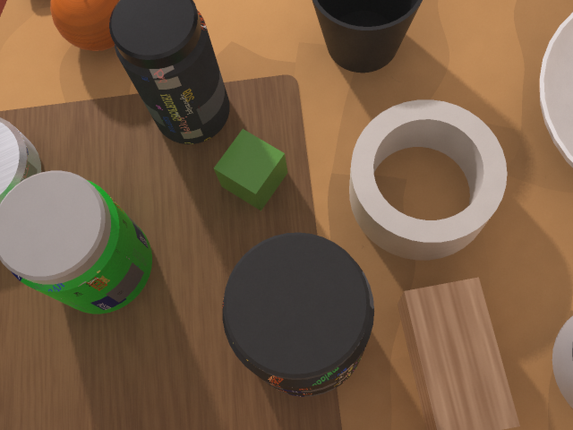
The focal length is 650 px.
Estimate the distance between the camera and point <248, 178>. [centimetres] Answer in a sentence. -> From the viewpoint of this photo, point <248, 178> is 47.3cm away.
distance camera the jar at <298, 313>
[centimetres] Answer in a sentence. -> The distance from the camera to the jar at <298, 313> comes out to 35.0cm.
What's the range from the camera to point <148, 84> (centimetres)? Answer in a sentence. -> Point <148, 84> sits 43.3cm from the camera.
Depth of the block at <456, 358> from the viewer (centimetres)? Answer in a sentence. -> The distance between the lens and the block at <456, 358> is 41.6cm.
